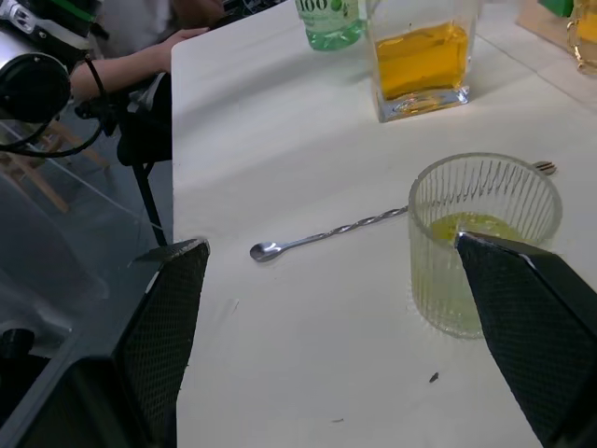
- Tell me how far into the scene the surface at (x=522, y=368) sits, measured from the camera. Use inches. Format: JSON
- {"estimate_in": 3.0}
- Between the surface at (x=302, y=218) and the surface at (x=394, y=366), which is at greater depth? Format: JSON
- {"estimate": "surface at (x=302, y=218)"}
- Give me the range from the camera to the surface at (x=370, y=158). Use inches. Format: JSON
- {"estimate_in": 13.7}
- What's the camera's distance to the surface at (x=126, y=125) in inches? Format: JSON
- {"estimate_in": 39.6}
